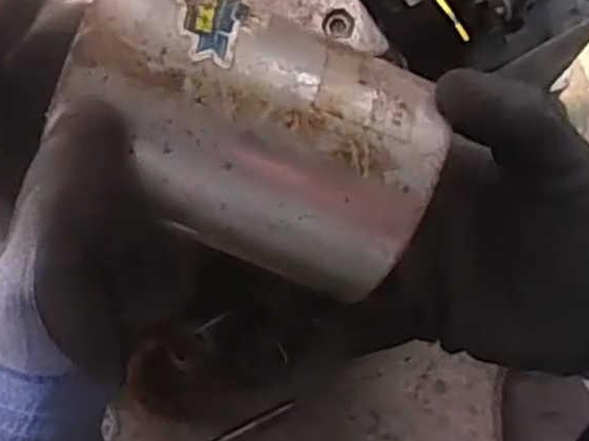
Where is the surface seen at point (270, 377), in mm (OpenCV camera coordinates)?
(-27, 167, 836)

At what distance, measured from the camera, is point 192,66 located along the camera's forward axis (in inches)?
10.13

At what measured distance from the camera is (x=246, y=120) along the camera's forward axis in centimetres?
26.1

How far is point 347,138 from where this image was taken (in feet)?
0.88

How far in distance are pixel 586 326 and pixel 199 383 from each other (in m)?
0.56

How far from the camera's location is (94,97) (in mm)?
253

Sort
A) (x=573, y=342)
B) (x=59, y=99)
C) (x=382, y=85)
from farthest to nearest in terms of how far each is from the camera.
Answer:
1. (x=573, y=342)
2. (x=382, y=85)
3. (x=59, y=99)

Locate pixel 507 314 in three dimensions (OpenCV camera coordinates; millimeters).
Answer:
(87, 39, 332)

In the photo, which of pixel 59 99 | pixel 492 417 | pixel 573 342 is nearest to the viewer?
pixel 59 99

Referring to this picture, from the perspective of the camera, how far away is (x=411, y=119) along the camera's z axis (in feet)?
0.91

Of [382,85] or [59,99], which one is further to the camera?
[382,85]

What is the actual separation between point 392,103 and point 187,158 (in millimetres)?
74

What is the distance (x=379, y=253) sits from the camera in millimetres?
278

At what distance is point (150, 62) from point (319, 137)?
0.202 ft

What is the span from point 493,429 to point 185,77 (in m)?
0.70

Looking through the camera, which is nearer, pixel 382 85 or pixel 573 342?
pixel 382 85

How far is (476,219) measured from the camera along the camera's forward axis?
1.056ft

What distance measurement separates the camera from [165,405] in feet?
2.69

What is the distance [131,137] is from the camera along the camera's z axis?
0.26m

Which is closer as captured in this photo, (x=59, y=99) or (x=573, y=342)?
(x=59, y=99)

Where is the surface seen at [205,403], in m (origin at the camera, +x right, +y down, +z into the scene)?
(-0.096, 0.194, 0.826)

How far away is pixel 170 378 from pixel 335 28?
1.509 ft

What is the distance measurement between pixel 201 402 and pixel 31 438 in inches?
21.80
